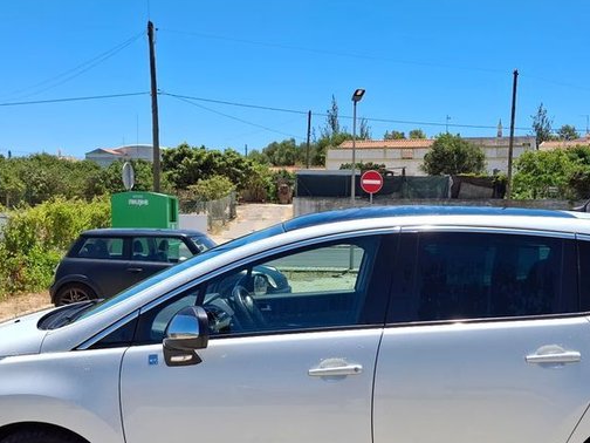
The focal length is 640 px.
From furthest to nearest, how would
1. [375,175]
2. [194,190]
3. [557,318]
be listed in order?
[194,190] → [375,175] → [557,318]

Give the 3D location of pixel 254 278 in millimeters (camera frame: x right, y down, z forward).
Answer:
(-211, 303, 3411)

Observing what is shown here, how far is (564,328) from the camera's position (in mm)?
2807

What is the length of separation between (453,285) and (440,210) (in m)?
0.52

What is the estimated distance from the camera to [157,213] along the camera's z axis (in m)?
14.3

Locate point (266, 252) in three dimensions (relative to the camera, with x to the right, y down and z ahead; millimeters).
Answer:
(-135, 152, 3120)

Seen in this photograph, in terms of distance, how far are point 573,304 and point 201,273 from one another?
1.77 m

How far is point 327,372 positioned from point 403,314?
45cm

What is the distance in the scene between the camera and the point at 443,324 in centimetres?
288

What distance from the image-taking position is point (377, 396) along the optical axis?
9.18 ft

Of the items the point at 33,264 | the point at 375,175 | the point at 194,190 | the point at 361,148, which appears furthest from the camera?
the point at 361,148

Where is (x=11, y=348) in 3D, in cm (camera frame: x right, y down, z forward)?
(-134, 61, 314)

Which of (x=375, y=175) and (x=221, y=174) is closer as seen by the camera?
(x=375, y=175)

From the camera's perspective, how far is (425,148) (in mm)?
66385

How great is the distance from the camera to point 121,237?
34.3 feet

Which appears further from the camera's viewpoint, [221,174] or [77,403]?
[221,174]

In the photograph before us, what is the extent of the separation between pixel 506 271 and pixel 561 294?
278mm

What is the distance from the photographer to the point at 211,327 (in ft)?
10.00

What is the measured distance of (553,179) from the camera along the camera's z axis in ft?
102

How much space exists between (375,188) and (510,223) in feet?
41.0

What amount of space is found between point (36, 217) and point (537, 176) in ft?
84.6

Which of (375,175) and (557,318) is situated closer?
(557,318)

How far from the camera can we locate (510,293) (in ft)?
9.65
